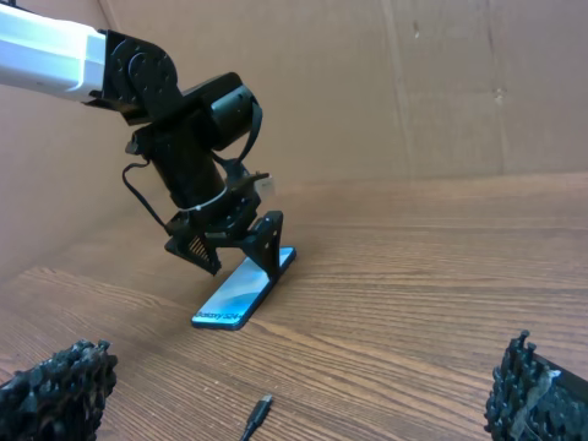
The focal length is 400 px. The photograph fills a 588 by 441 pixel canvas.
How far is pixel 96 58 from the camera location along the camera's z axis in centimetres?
32.9

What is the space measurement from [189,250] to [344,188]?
0.343m

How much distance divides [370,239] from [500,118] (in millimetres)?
254

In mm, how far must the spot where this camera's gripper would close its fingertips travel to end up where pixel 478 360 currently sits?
264

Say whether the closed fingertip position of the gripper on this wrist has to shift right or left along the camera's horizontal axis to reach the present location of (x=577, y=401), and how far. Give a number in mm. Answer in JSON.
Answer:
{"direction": "right", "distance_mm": 46}

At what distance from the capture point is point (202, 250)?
0.497 meters

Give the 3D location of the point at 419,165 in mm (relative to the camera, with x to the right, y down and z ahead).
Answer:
(209, -90, 652)

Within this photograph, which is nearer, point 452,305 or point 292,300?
point 452,305

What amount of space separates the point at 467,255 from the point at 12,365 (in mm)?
589

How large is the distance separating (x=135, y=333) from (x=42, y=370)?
467mm

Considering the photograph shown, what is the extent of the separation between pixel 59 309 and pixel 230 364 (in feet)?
1.316

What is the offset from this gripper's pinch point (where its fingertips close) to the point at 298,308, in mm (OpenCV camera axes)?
(2, 63, 348)

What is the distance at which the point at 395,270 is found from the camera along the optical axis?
448 millimetres

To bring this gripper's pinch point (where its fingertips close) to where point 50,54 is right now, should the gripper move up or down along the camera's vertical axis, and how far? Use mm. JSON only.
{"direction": "up", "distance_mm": 164}

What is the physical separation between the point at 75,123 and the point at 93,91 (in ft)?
2.533

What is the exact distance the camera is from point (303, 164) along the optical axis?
0.803 metres

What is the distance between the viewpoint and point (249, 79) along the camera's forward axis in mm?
786

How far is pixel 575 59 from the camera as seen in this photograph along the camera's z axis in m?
0.468

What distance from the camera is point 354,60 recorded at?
0.639 m

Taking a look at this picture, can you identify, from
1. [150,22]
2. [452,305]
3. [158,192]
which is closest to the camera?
[452,305]

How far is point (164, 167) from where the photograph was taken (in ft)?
1.309

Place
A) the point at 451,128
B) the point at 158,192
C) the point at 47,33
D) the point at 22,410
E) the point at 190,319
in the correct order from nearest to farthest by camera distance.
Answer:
1. the point at 22,410
2. the point at 47,33
3. the point at 190,319
4. the point at 451,128
5. the point at 158,192

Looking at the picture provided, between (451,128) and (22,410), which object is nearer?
(22,410)

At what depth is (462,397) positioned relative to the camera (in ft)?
0.925

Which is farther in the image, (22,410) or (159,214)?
(159,214)

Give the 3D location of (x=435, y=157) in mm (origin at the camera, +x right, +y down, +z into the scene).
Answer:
(228, -101, 630)

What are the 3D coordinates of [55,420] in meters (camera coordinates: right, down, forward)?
(-0.046, 0.039, 0.078)
